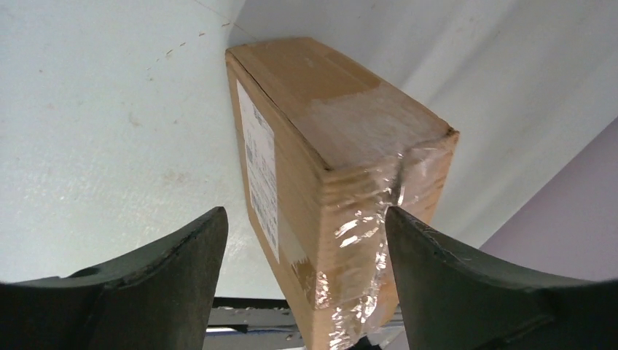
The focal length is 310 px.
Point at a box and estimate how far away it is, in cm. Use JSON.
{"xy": [346, 149], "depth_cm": 14.3}
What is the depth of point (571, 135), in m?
0.590
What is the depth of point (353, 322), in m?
0.220
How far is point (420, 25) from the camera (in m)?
0.305
